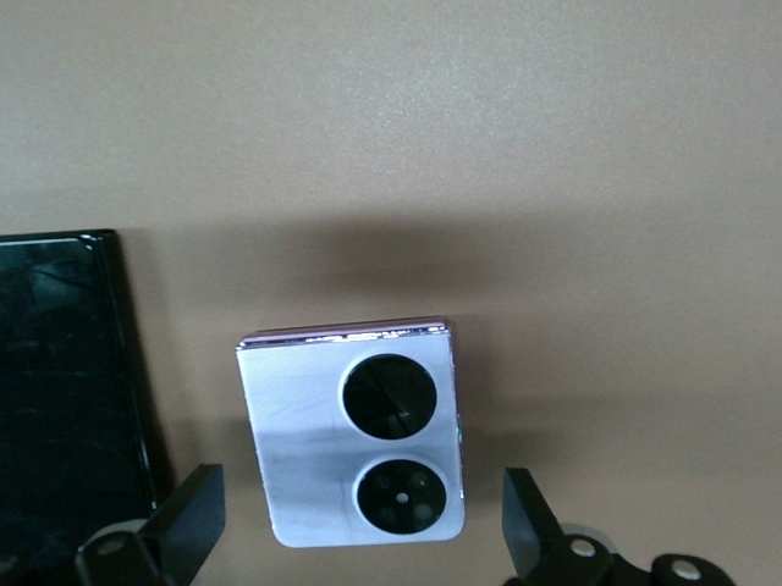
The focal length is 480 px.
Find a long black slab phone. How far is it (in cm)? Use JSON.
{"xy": [69, 392], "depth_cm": 17.2}
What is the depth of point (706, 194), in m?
0.154
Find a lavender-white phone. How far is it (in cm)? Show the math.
Position in the image: (353, 444)
Endpoints: (254, 444), (460, 427)
Apparent size = √((460 − 254)² + (444 − 427)²) = 207 px
True size ≈ 7.4 cm
Distance = focal length × true size / apparent size = 480 × 7.4 / 207 = 17.2 cm
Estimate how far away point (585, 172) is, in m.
0.154
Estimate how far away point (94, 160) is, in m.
0.160
